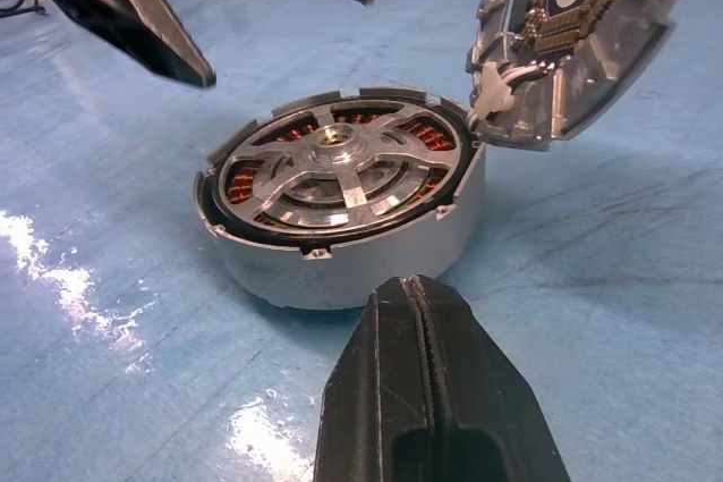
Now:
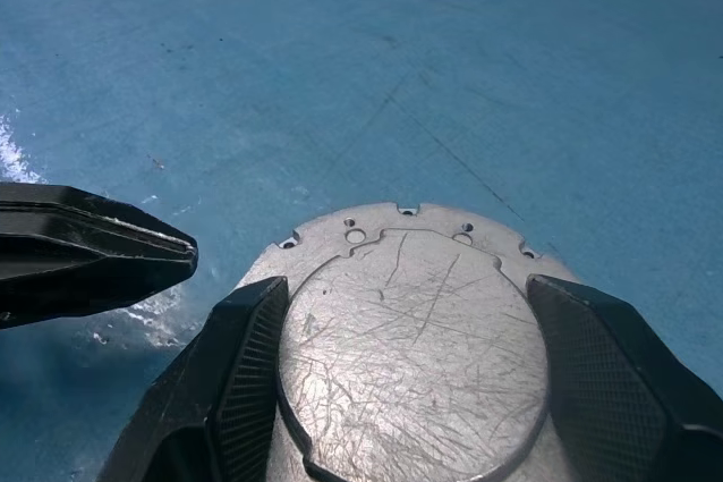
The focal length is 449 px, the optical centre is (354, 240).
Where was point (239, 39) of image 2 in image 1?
[238, 70]
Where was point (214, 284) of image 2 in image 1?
hidden
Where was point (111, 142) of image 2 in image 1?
[156, 145]
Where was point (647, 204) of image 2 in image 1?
hidden
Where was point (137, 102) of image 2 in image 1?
[170, 121]
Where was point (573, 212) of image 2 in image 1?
hidden
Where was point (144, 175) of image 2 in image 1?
[182, 154]
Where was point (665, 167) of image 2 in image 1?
hidden
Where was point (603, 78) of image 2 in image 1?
hidden
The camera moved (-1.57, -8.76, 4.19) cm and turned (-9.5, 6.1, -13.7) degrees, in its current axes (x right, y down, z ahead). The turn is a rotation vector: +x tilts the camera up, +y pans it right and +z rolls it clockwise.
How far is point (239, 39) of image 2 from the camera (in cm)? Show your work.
Same point in image 1: (238, 70)
Lens distortion: small
Corrected for the turn = (238, 70) rotated by (9.5, -6.1, 13.7) degrees = (232, -61)
Disparity in y = -61 - 39 = -100 px
Pixels from centre = -61 - 240 = -301 px
Depth = (focal length × move down - pixels from centre × move ahead) / disparity = (449 × (-8.76) - (-301) × 4.19) / (-100) = (-3933.24 - (-1261.19)) / (-100) = -2672.05 / (-100) = 26.7 cm
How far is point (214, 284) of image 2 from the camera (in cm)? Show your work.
Same point in image 1: hidden, so can't triangulate
Depth ≈ 15.6 cm
